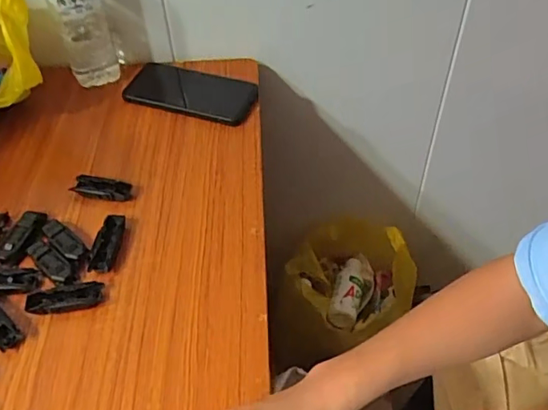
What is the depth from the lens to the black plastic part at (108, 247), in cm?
50.2
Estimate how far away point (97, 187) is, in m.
0.543
